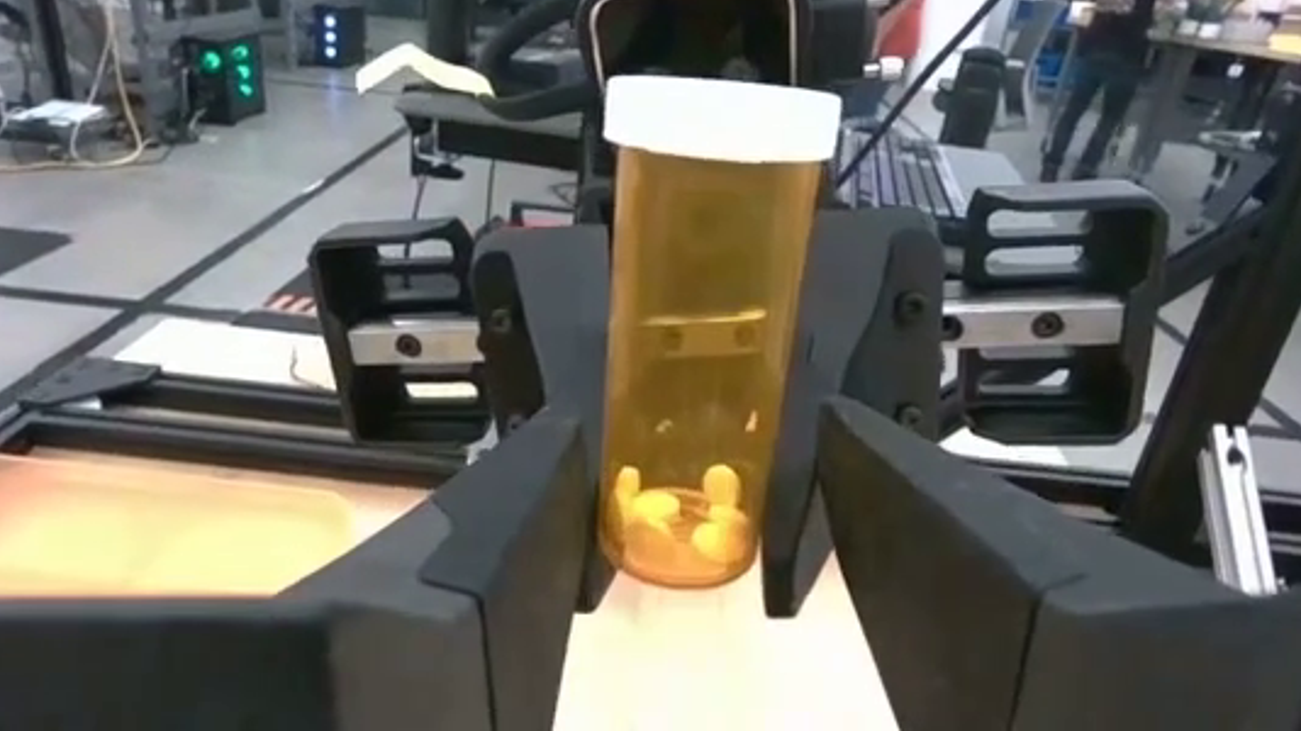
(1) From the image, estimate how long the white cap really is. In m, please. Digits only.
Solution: 0.025
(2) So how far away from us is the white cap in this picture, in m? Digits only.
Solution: 0.080
